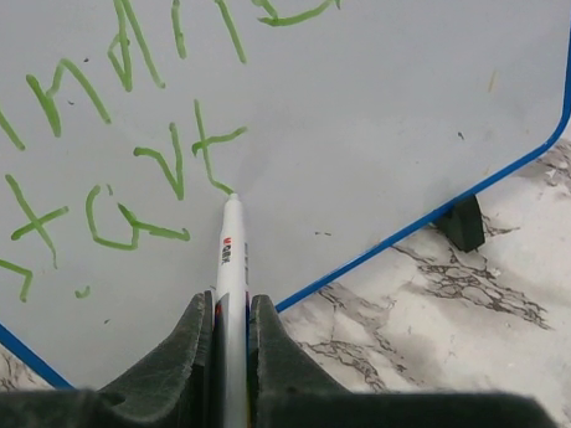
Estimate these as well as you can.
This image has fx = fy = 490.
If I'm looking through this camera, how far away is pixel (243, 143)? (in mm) 195 mm.
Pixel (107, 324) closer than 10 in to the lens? Yes.
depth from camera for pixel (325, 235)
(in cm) 23.9 cm.
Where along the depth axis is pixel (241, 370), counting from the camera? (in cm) 11.0 cm.
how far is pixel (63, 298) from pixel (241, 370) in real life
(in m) 0.117 m.
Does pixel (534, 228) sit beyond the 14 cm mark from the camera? Yes.
